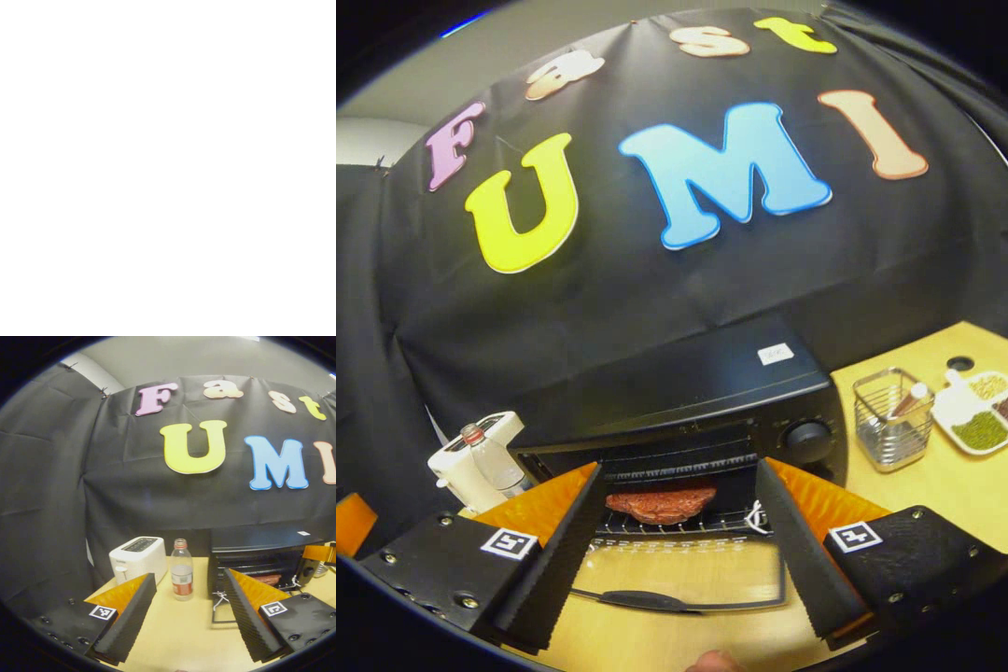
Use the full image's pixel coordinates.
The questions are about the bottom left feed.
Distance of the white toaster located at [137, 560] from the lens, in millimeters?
404 mm
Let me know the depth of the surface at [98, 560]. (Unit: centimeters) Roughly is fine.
87 cm
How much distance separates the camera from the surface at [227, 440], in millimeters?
670 mm
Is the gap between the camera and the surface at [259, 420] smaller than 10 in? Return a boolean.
false
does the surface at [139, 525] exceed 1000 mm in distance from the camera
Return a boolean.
false
